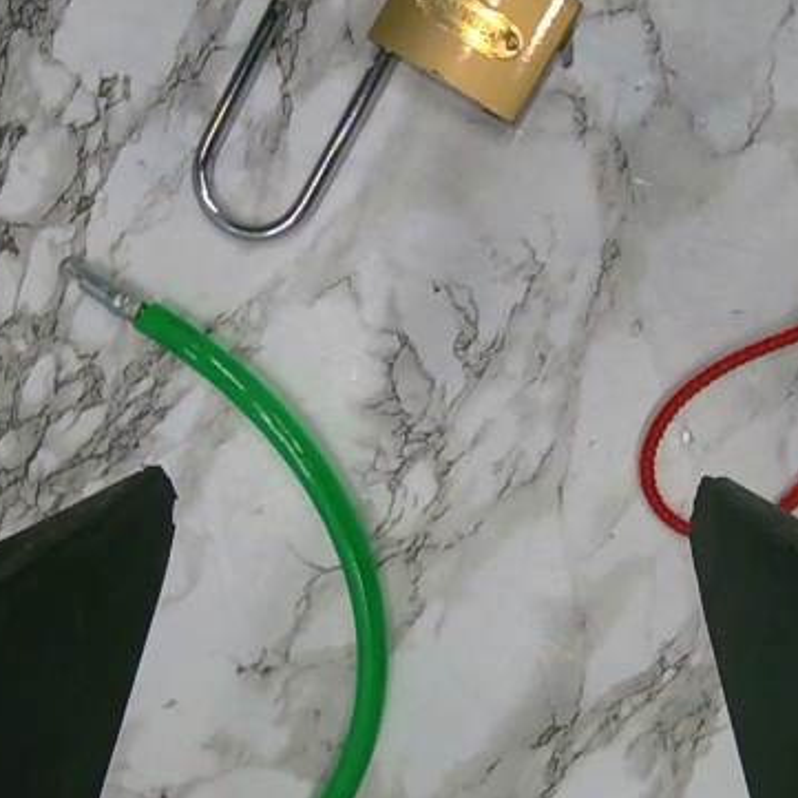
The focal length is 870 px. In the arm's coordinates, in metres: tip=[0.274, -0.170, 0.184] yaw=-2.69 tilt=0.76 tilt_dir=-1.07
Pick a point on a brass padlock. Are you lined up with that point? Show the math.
Brass padlock: at (478, 14)
Going straight down, the gripper lands at: (470, 388)
Offset right in the picture ≈ 0.003 m
Offset up in the picture ≈ 0.124 m
Picture right, in the arm's axes = (cos(yaw), sin(yaw)) = (cos(-2.69), sin(-2.69)) = (-0.900, -0.436)
Picture up, in the arm's axes = (-sin(yaw), cos(yaw)) = (0.436, -0.900)
Move = offset right · picture right + offset up · picture up = 0.003 · (-0.900, -0.436) + 0.124 · (0.436, -0.900) = (0.051, -0.113) m
Goal = tip + move = (0.274, -0.170) + (0.051, -0.113) = (0.325, -0.283) m
Distance to move = √(0.051² + (-0.113)²) = 0.124 m
Lined up (within 0.02 m)? 0.124 ≥ 0.02, so no
